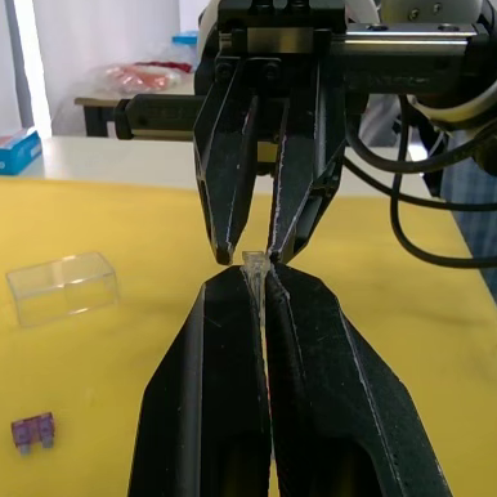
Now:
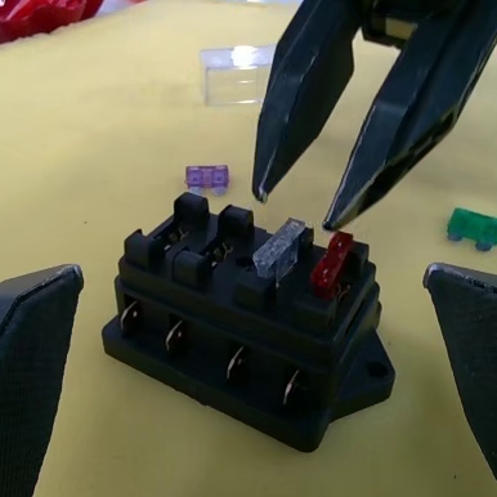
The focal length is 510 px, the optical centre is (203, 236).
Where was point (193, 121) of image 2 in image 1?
[10, 353]
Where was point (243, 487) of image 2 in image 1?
out of view
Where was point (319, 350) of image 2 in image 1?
out of view
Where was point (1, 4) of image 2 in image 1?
out of view
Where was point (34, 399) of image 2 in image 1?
on the gripper
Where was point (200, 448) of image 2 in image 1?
out of view
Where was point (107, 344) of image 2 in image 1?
out of view
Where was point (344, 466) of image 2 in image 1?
out of view
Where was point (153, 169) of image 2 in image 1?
out of view
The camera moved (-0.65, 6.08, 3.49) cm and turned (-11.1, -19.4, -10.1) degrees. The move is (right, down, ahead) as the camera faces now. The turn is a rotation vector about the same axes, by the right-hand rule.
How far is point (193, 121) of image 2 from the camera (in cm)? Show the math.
Same point in image 1: (10, 353)
Lens distortion: small
Corrected for the turn = (10, 353) rotated by (11.1, 19.4, 10.1) degrees = (185, 230)
Parallax in y = 230 - 121 = 109 px
Pixels from centre = 230 - 236 = -6 px
Depth = (focal length × move down - pixels from centre × move ahead) / parallax = (510 × 6.08 - (-6) × 3.49) / 109 = (3100.8 - (-20.94)) / 109 = 3121.74 / 109 = 28.6 cm
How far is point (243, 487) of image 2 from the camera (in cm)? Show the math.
Same point in image 1: out of view, so can't triangulate
Depth ≈ 11.4 cm
